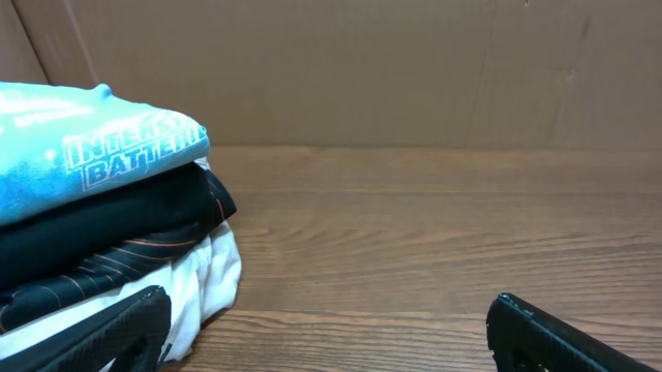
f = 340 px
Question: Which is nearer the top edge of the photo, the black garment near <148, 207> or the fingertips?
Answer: the black garment near <148, 207>

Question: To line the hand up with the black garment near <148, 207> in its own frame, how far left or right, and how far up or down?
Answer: left 14.1 cm, down 5.5 cm

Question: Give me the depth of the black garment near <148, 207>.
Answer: 25.7 cm

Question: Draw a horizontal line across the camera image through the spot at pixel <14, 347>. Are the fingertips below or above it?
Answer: above

